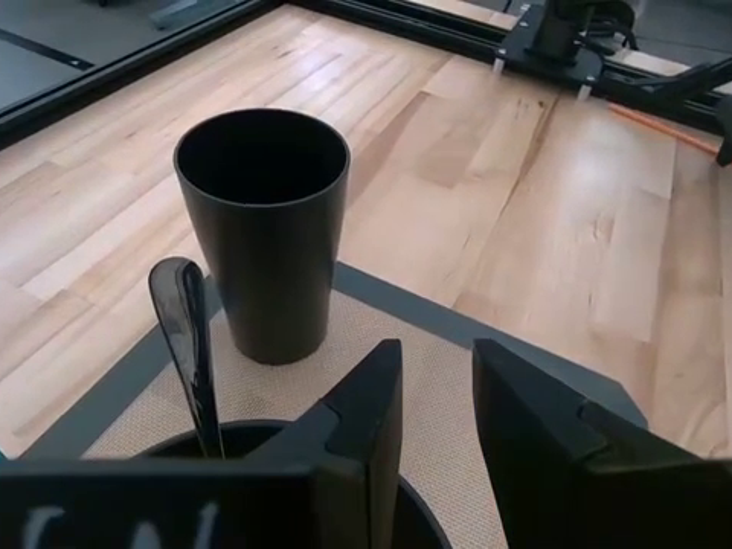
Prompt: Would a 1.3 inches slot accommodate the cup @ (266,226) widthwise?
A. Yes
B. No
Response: B

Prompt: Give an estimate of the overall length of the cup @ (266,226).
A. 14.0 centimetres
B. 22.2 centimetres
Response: A

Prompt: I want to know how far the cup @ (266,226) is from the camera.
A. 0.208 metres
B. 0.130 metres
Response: A

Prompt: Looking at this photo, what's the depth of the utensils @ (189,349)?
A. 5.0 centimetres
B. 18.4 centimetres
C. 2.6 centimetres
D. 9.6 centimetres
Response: B

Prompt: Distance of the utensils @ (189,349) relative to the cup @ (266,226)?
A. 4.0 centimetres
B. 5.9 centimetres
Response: B

